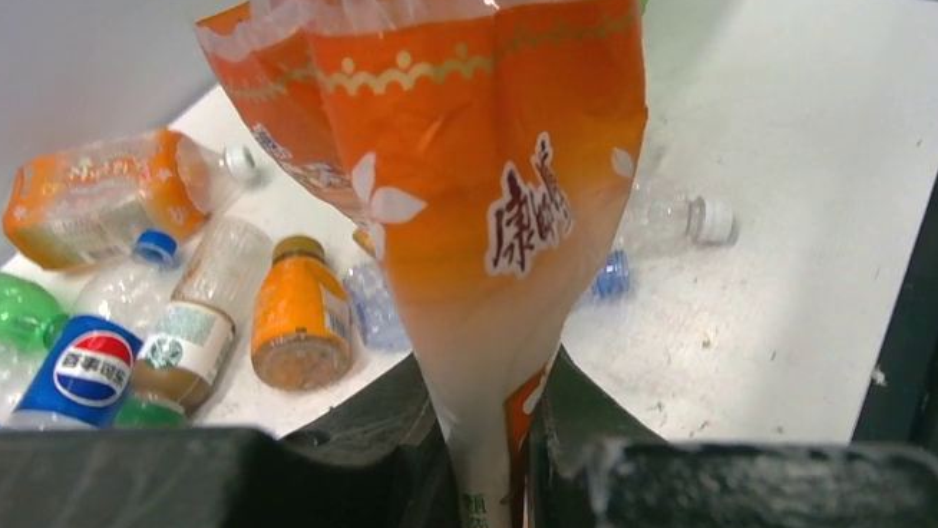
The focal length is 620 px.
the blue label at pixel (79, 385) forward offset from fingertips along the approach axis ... 11.1 cm
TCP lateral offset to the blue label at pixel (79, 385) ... left 29.8 cm
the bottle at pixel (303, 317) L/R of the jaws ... left
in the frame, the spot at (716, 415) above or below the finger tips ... below
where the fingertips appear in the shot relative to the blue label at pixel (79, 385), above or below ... above
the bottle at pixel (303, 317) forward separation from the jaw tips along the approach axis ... 14.4 cm
